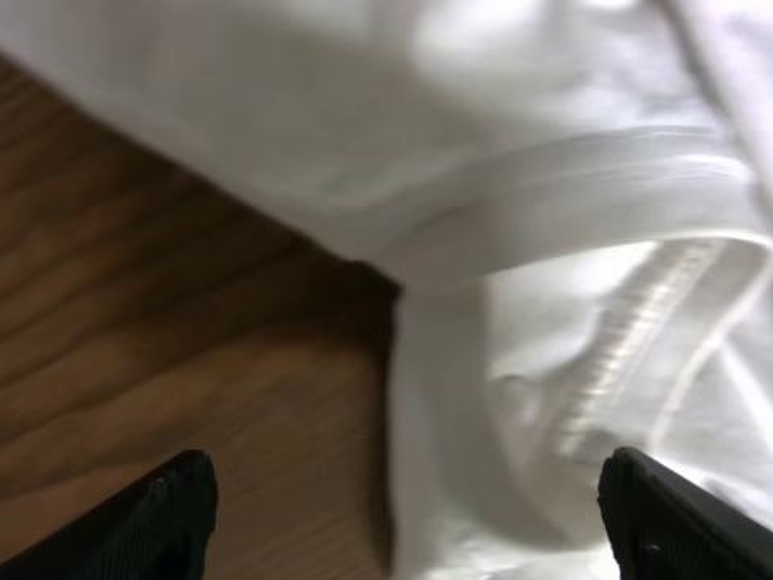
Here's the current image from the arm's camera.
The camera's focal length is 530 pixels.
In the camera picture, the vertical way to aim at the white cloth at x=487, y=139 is up.
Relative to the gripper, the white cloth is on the right.
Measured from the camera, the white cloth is 0.10 metres away.
